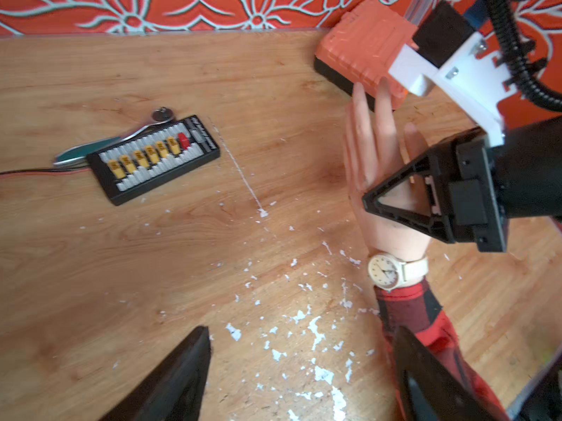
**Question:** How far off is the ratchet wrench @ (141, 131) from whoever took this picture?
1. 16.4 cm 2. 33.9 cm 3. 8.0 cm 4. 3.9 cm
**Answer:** 2.

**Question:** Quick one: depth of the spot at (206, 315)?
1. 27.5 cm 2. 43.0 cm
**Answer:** 1.

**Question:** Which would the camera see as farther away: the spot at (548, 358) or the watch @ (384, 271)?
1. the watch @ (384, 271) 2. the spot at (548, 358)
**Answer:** 2.

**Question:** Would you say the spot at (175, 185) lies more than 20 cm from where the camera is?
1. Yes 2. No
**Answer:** 1.

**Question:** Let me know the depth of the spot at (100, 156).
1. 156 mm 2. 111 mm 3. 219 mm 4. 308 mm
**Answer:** 4.

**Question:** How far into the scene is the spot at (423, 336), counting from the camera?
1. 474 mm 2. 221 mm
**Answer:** 2.

